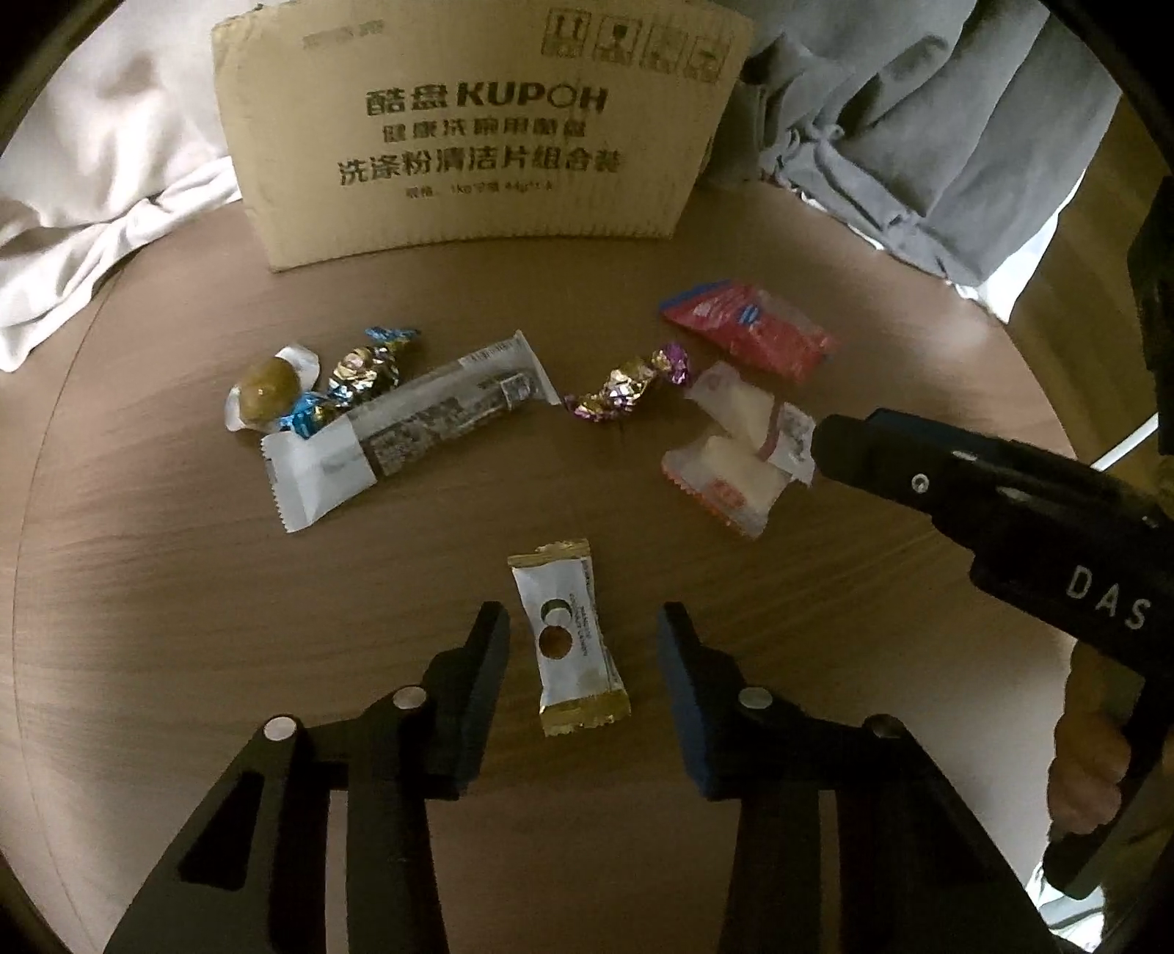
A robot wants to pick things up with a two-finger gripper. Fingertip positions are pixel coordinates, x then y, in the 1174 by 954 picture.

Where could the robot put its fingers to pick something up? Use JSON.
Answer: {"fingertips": [[351, 343], [461, 470]]}

